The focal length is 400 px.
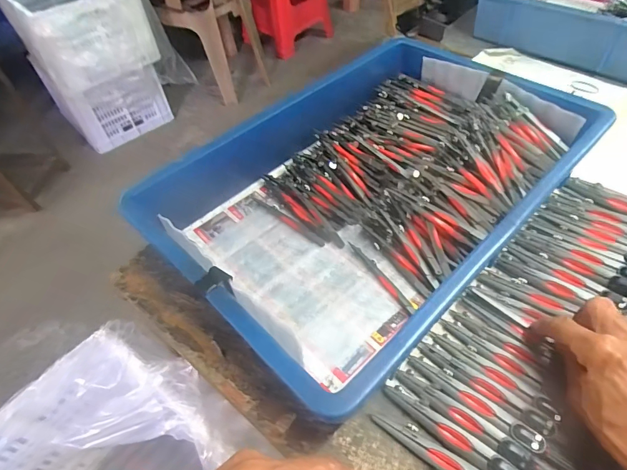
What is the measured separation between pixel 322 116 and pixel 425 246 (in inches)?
9.47

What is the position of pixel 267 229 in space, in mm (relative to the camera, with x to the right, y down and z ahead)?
(-48, -6, 428)

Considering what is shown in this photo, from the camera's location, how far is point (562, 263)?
0.367 meters

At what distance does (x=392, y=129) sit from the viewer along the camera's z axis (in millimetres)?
485

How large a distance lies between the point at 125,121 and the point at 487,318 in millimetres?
1484

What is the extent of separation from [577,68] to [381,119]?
34.6 cm

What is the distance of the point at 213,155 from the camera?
1.401 ft

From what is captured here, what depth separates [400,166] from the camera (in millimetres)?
464

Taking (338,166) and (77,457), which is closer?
(338,166)

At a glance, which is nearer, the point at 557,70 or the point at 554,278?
the point at 554,278

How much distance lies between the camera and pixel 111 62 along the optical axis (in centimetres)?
127.8

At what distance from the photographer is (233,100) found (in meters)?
1.678

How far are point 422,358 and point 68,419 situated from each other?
1.513ft

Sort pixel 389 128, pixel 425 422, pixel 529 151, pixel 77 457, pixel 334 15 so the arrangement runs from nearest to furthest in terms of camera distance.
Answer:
pixel 425 422 → pixel 529 151 → pixel 389 128 → pixel 77 457 → pixel 334 15

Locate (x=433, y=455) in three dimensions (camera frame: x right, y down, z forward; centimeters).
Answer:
(8.5, 15.5, 28.1)

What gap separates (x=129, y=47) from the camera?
4.189 ft

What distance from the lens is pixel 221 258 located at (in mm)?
409

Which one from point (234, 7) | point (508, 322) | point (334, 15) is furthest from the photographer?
point (334, 15)

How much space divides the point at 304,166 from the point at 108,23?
1.121m

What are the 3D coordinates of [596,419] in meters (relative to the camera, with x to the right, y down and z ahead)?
(0.178, 0.116, 0.250)

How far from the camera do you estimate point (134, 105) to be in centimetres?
144.1

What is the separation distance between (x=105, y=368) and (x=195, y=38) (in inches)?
54.89

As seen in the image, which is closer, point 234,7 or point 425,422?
point 425,422
